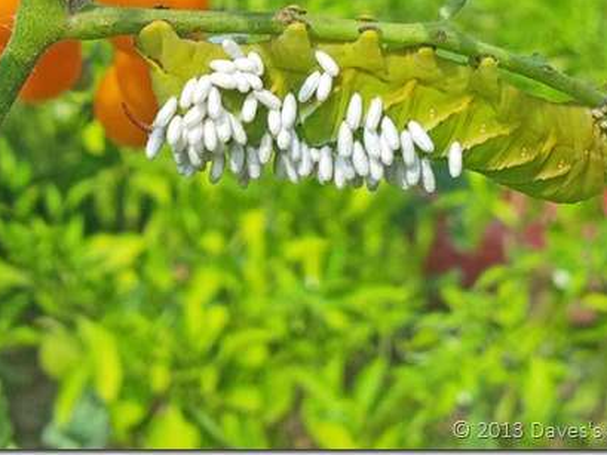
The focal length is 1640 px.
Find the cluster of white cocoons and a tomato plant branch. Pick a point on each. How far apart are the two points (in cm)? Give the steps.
Cluster of white cocoons: at (282, 143), depth ~ 22.0 cm
Tomato plant branch: at (391, 33), depth ~ 22.3 cm
Difference in the image plane ~ 2.1 cm
Depth difference = 22.3 - 22.0 = 0.3 cm
Total distance = sqrt(difference in the image plane**2 + depth difference**2) = sqrt(2.1**2 + 0.3**2) = 2.1 cm
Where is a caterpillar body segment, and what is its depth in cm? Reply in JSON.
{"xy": [407, 98], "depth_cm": 22.5}
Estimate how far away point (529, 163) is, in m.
0.23
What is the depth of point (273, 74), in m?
0.22
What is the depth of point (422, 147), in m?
0.22
